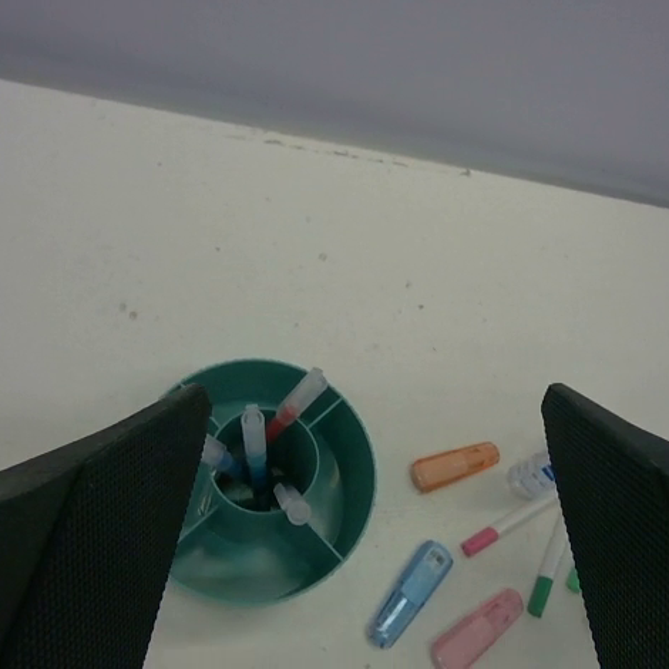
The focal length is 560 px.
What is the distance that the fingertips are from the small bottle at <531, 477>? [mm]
About 350 mm from the small bottle at <531, 477>.
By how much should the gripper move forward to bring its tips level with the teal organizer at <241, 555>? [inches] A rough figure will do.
Around 2 in forward.
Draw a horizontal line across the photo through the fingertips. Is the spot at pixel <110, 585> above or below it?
In the photo, the spot at pixel <110, 585> is below the fingertips.
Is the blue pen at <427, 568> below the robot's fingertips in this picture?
Yes.
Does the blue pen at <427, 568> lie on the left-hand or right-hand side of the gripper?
Going by the photo, right.
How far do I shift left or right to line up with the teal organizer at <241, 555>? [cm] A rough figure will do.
10 cm to the left, roughly.
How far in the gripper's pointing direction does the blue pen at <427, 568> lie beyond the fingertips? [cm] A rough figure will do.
It's 6 cm.
